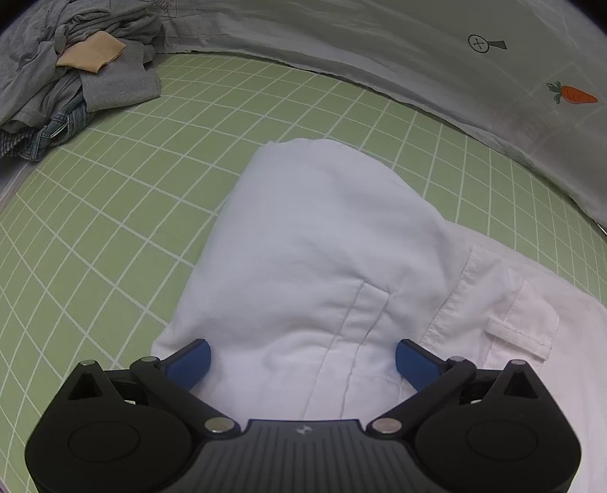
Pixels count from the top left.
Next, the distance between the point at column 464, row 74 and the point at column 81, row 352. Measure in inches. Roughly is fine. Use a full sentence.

The straight-line distance between the point at column 464, row 74 and the point at column 81, row 352 is 20 inches.

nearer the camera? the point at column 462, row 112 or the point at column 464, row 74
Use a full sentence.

Weighing the point at column 462, row 112 against the point at column 464, row 74 for camera distance, the nearer is the point at column 464, row 74.

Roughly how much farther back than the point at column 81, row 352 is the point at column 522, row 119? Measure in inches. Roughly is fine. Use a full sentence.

Seen from the camera, the point at column 522, row 119 lies further off than the point at column 81, row 352 by about 3 inches.

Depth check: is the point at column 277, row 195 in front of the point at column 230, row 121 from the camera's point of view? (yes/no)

yes

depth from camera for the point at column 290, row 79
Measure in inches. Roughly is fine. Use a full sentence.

The camera is separated from the point at column 290, row 79 by 12 inches.

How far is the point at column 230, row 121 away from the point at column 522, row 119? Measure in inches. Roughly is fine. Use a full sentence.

The actual distance between the point at column 230, row 121 and the point at column 522, row 119 is close to 15 inches.

